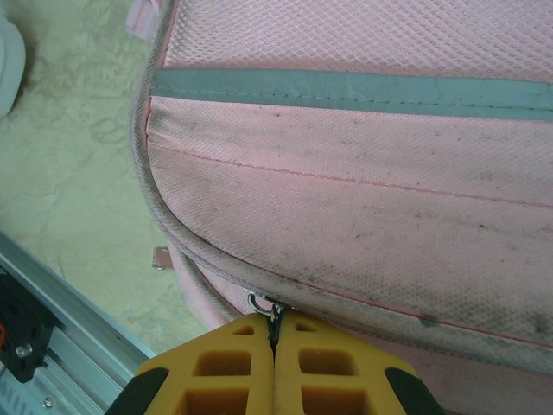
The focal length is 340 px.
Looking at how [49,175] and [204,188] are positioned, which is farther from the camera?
[49,175]

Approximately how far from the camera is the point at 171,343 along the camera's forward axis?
0.243 metres

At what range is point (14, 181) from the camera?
324 mm

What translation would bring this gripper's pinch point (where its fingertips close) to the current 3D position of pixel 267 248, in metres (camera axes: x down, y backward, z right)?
(-0.022, -0.002, -0.003)

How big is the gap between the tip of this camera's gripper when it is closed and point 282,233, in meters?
0.026

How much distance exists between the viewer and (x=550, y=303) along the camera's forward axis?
0.073 meters

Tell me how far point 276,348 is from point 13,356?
35.3 centimetres

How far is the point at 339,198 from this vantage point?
9.6 centimetres

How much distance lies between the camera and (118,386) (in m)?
0.268

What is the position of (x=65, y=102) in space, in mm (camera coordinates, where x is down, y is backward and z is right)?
(-89, -292, -181)

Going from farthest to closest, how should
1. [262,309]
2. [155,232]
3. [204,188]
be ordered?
[155,232] > [204,188] > [262,309]

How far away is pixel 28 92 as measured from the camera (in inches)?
12.37

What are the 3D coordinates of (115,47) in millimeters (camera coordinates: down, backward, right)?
(-124, -266, -125)

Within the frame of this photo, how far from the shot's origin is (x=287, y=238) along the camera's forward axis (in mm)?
96

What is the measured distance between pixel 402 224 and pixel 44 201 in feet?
1.061

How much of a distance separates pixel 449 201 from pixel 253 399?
6.7cm

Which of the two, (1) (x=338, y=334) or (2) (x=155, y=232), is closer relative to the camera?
(1) (x=338, y=334)

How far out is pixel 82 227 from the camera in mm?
282

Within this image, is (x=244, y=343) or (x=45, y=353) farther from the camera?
(x=45, y=353)

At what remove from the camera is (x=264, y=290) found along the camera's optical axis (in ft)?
0.291

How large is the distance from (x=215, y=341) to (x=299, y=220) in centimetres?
4.0

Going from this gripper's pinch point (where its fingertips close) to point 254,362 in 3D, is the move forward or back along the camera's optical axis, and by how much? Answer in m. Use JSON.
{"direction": "back", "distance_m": 0.028}

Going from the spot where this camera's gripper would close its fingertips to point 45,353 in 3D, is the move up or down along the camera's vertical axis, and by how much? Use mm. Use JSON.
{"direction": "down", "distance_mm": 99}

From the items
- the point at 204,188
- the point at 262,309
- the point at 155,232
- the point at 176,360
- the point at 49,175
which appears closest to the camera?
the point at 176,360

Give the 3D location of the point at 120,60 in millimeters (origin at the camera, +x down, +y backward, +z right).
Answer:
(-113, -263, -120)

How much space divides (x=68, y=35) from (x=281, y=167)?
288 mm

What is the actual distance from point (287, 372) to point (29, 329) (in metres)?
0.332
